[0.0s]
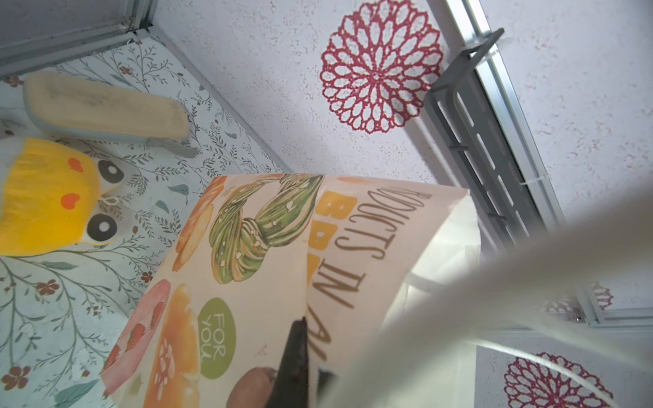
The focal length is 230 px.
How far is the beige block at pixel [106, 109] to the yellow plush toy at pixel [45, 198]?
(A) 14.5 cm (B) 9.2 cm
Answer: A
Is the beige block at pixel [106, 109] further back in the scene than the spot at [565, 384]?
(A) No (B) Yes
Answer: A
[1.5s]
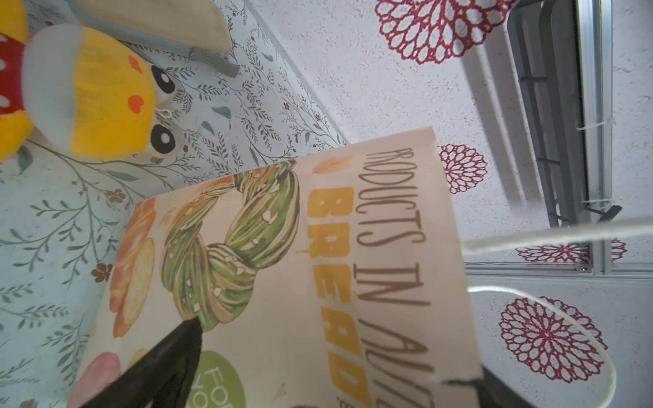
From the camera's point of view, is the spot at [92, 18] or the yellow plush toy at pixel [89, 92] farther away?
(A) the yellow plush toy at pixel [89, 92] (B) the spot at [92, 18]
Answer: B
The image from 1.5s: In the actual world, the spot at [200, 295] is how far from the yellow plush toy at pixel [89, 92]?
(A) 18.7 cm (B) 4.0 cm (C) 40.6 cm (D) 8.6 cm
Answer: A
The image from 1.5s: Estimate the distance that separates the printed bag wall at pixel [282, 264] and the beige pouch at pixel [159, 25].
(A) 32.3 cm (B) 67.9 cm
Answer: A
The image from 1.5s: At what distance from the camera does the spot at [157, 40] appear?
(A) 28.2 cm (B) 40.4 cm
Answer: A
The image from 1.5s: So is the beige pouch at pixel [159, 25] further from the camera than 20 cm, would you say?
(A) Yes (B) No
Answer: A
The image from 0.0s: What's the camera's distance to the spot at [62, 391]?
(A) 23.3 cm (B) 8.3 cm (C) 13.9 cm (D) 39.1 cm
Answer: A
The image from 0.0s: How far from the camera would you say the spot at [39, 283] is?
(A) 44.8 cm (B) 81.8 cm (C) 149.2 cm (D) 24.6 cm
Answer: D
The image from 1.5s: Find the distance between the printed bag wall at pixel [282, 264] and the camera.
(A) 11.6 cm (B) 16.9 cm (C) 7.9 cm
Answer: A
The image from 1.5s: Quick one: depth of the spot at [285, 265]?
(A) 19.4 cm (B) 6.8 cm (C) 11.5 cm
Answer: C
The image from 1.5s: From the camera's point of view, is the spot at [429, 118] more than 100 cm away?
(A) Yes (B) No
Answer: B
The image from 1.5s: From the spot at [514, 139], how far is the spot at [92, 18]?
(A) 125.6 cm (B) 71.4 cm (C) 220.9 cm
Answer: B
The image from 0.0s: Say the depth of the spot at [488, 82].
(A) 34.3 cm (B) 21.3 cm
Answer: A
